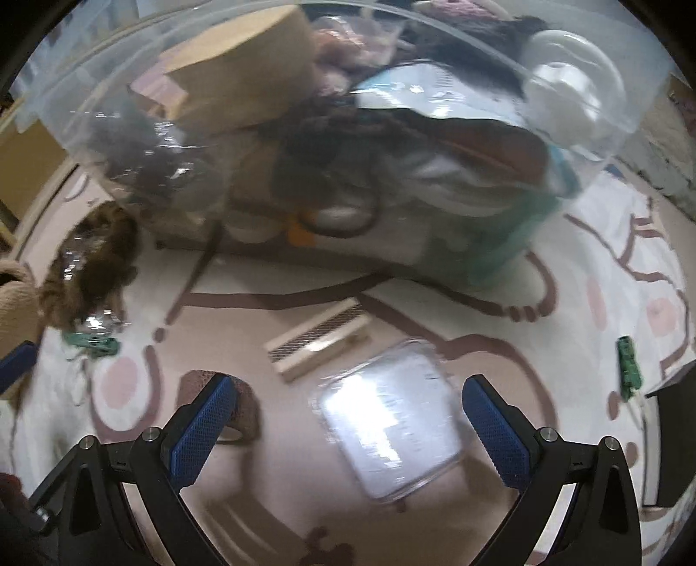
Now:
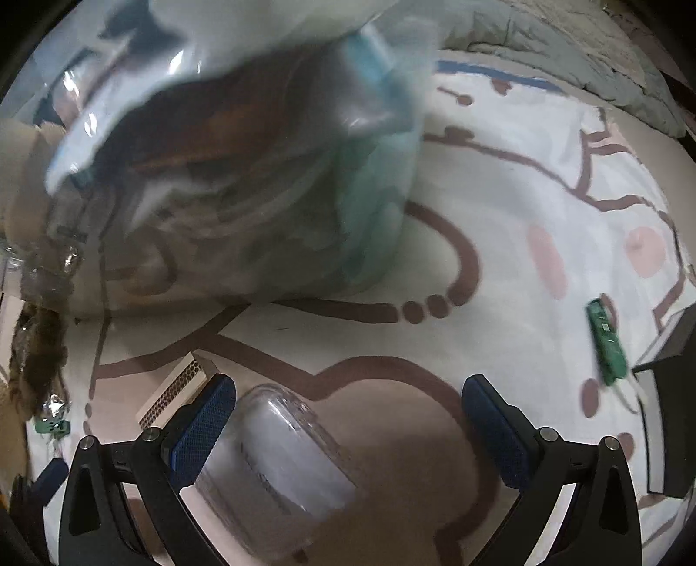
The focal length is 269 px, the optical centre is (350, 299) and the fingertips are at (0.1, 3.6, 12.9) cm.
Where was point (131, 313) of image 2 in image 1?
[253, 252]
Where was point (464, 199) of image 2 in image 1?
[551, 248]
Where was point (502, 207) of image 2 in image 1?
[573, 260]
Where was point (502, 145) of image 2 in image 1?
[577, 214]
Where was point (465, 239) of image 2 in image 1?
[550, 275]
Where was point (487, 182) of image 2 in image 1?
[566, 239]
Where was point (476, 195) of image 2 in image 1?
[559, 247]
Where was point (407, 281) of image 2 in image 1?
[511, 293]
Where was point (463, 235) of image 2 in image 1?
[549, 272]
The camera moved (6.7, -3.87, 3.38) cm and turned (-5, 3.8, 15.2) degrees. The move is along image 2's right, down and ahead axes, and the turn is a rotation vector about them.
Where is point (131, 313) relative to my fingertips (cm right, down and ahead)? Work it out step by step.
Match in image 1: (253, 252)
Lens distortion: too large to triangulate
Estimated depth ≈ 14.5 cm
Right of the camera ≈ -15.7 cm
Down from the camera ≈ 1.0 cm
Offset = (right, down, depth) − fingertips = (-15.7, 1.0, 14.5) − (0.1, 3.6, 12.9) = (-15.8, -2.6, 1.6) cm
Between the fingers? no
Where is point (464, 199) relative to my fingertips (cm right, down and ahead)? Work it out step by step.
Match in image 1: (551, 248)
Lens distortion: too large to triangulate
Estimated depth ≈ 14.8 cm
Right of the camera ≈ 7.1 cm
Down from the camera ≈ -6.2 cm
Offset = (right, down, depth) − fingertips = (7.1, -6.2, 14.8) − (0.1, 3.6, 12.9) = (7.0, -9.8, 1.9) cm
Between the fingers? no
